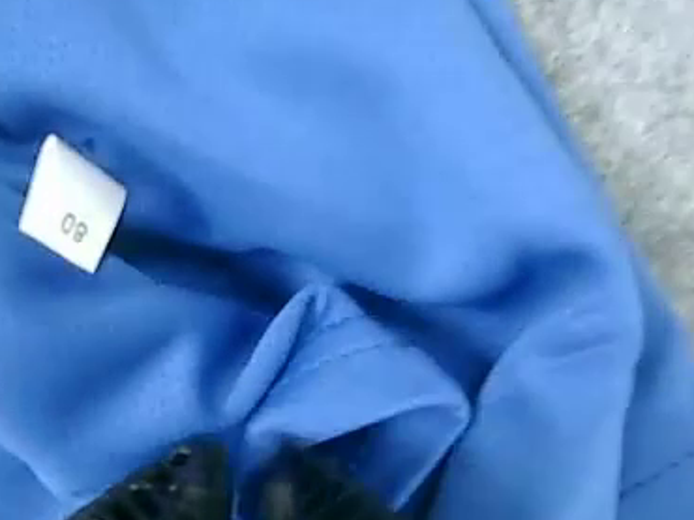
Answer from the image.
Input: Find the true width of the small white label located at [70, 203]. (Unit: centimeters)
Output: 1.3 centimeters wide.
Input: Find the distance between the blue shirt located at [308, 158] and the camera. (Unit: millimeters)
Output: Estimated at 119 millimeters.
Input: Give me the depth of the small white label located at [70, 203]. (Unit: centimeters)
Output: Roughly 11.7 centimeters from the viewpoint.
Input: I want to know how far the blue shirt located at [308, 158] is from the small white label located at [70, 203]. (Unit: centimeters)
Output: Estimated: 3.3 centimeters.
